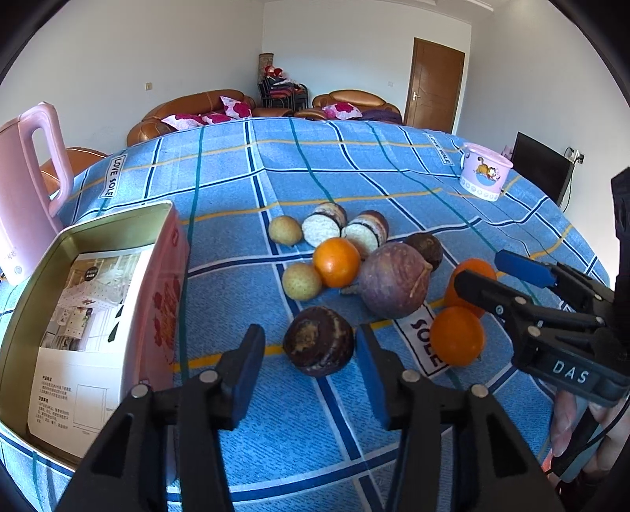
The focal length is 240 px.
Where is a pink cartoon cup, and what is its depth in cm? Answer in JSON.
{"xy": [484, 167], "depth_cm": 30.1}
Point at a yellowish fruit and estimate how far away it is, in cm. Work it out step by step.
Location: (300, 279)
Opposite edges: (293, 264), (310, 299)
Size in pixels = sqrt((310 - 293)**2 + (299 - 264)**2) = 39 px
Actual size ~ 2.5 cm
Depth = focal length * actual size / size in pixels = 240 * 2.5 / 39 = 15.4 cm
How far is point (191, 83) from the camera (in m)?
2.058
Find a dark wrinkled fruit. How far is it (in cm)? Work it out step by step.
Location: (318, 344)
Opposite edges: (295, 365), (343, 318)
Size in pixels = sqrt((343 - 295)**2 + (365 - 318)**2) = 67 px
Actual size ~ 3.3 cm
Depth = focal length * actual size / size in pixels = 240 * 3.3 / 67 = 11.8 cm
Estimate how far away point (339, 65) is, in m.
2.911
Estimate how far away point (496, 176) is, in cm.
29.6
